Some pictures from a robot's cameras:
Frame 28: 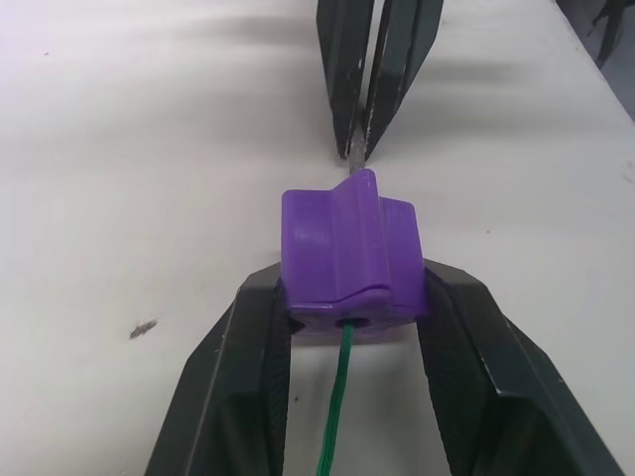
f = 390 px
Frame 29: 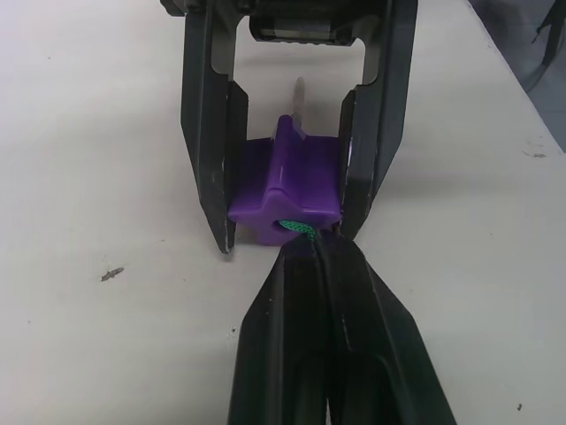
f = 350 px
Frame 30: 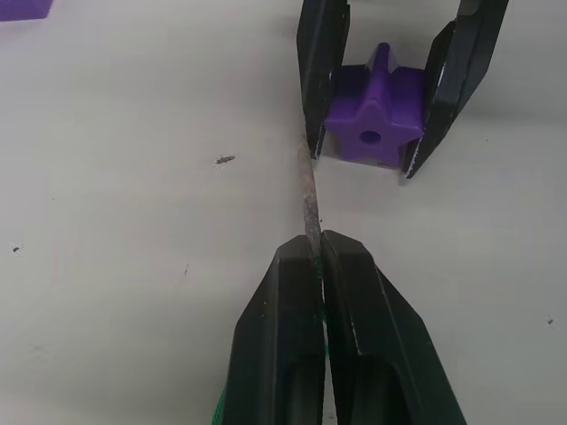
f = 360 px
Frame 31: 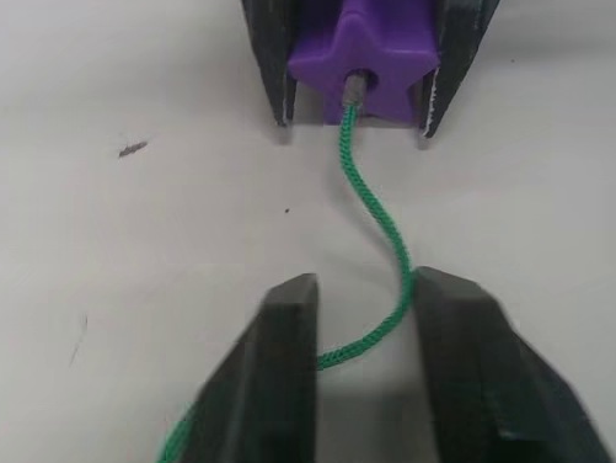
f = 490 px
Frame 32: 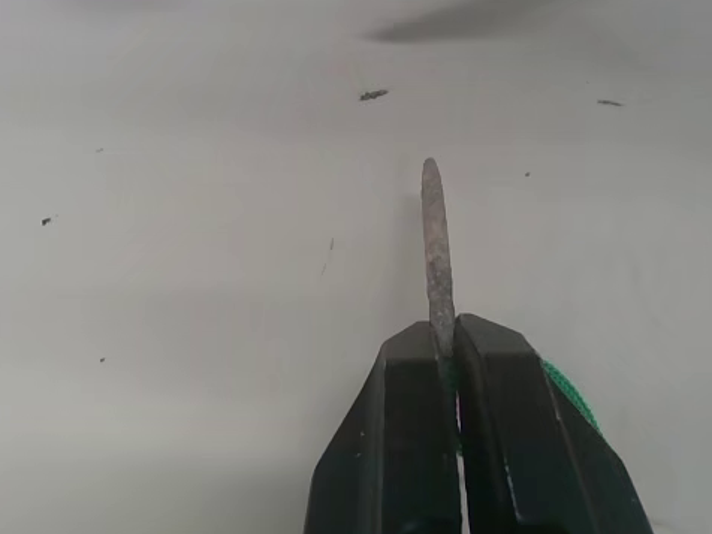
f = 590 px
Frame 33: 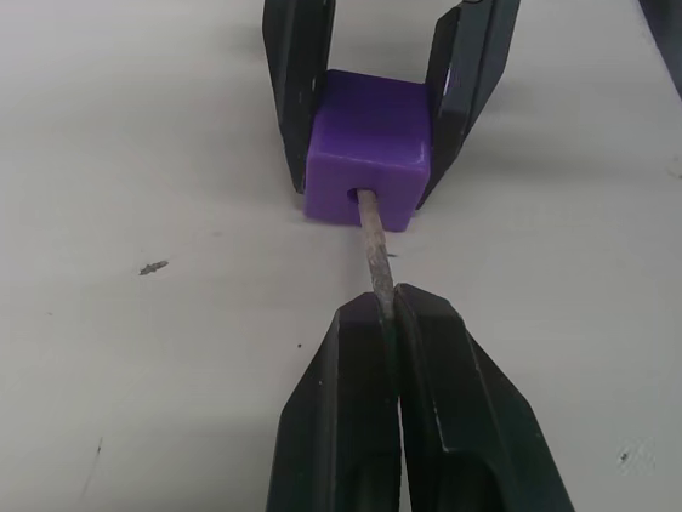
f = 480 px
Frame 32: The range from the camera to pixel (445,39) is 16.3 cm.
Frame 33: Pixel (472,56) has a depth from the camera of 11.1 cm.
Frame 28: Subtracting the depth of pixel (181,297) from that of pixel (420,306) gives -2.4 cm.
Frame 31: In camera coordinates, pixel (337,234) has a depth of 10.8 cm.
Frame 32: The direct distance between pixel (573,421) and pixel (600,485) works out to 0.8 cm.
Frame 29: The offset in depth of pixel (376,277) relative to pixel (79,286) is -3.3 cm.
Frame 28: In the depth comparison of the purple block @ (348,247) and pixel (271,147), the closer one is the purple block @ (348,247).
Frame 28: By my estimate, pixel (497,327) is 6.6 cm from the camera.
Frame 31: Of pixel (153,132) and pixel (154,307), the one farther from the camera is pixel (153,132).
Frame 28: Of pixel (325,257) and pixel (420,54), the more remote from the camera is pixel (420,54).
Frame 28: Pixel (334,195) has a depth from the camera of 9.3 cm.
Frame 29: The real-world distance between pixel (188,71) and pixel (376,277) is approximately 7.3 cm.
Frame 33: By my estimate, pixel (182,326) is 11.7 cm from the camera.
